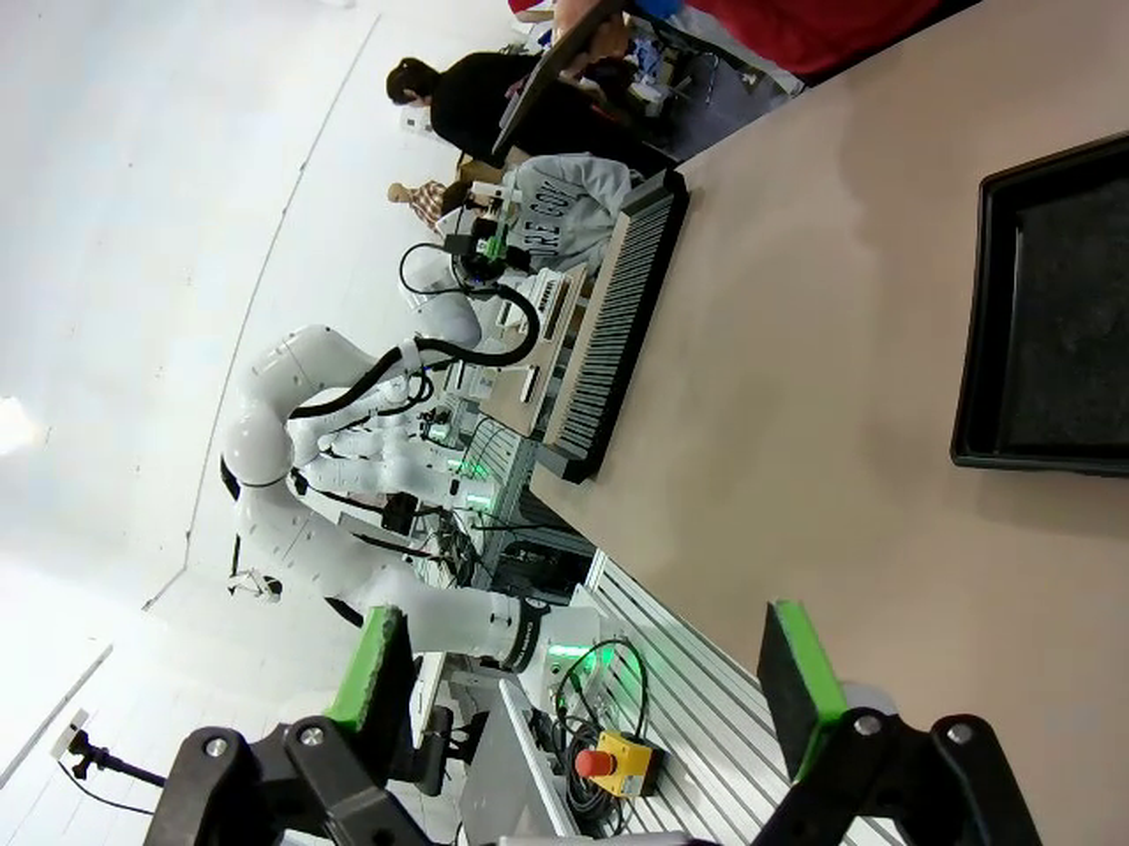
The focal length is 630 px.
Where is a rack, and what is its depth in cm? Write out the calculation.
Position in the image: (620, 316)
Opposite edges: (561, 479), (667, 170)
Size in pixels = sqrt((667 - 561)**2 + (479 - 170)**2) = 327 px
Physical size ~ 48.0 cm
Distance = focal length * physical size / size in pixels = 630 * 48.0 / 327 = 92.5 cm
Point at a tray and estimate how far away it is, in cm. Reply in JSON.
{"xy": [1059, 316], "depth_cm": 27.0}
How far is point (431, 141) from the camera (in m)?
4.85
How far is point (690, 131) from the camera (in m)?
3.70
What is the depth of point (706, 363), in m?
0.69
